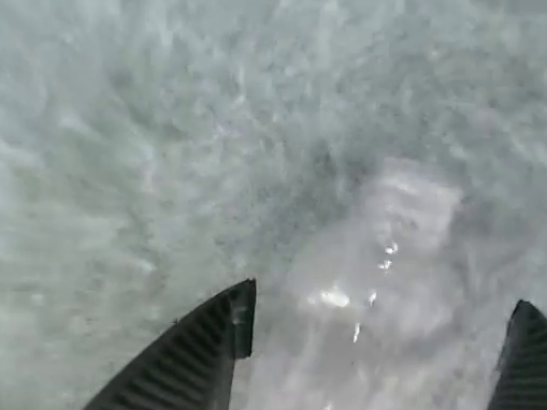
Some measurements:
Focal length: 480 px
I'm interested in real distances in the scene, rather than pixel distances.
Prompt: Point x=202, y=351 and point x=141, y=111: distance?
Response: about 2.3 in

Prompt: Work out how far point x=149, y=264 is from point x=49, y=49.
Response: about 2.2 in

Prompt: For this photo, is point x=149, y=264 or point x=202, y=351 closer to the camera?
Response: point x=202, y=351

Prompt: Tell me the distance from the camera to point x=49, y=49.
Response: about 4.6 in

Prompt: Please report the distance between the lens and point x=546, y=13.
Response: about 4.4 in

